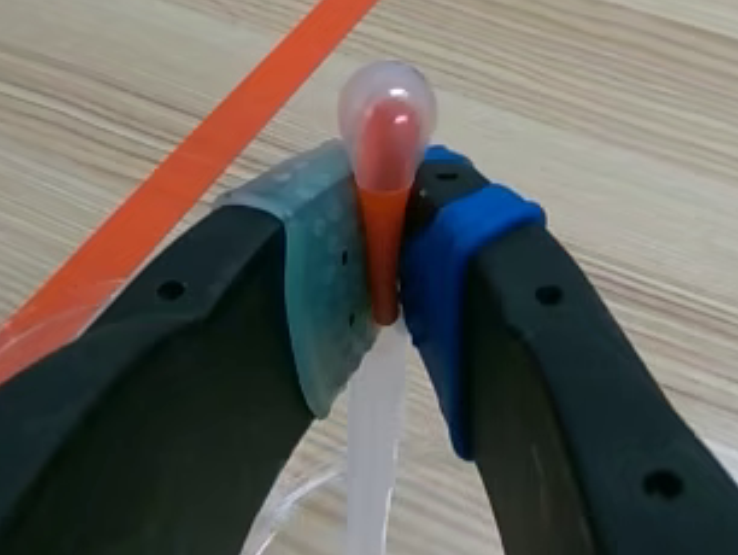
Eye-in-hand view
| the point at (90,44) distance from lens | 0.356m. |
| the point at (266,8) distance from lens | 0.368m. |
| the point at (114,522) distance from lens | 0.079m. |
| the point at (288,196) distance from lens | 0.106m. |
